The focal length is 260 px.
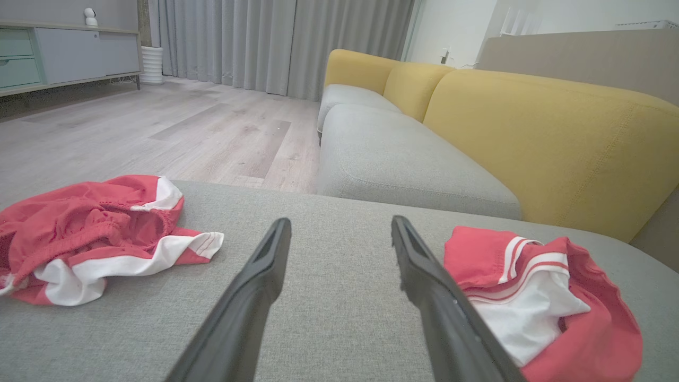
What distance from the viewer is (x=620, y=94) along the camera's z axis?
0.603 metres

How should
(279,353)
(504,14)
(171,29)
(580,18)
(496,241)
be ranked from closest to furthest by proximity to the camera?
(279,353)
(496,241)
(580,18)
(504,14)
(171,29)

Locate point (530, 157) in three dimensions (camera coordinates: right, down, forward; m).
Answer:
(0.590, -0.139, 0.784)

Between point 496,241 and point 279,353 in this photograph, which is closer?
point 279,353

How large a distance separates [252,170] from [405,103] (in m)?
1.273

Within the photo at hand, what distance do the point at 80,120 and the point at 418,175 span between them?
79.50 inches

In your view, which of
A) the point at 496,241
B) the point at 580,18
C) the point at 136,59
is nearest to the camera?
the point at 496,241

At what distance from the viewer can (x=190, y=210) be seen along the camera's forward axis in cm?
35.3

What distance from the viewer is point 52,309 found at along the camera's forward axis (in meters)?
0.202

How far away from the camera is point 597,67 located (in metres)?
0.901

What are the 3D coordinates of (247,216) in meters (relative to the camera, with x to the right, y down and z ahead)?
(-0.127, 0.020, 0.359)

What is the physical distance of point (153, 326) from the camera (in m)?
0.206

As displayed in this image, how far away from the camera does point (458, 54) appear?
192.9cm

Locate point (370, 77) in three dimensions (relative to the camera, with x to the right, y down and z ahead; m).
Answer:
(0.327, -1.301, 2.689)

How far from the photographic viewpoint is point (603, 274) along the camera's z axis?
22.5cm

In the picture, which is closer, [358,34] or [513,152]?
[513,152]

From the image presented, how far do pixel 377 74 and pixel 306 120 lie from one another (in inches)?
35.23

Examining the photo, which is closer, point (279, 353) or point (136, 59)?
point (279, 353)

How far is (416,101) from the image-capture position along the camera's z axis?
1.727 meters

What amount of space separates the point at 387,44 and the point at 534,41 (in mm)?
2545

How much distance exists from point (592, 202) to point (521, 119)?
35.3 cm

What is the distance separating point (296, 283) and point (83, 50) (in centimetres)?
255.4

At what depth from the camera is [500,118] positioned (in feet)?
3.110
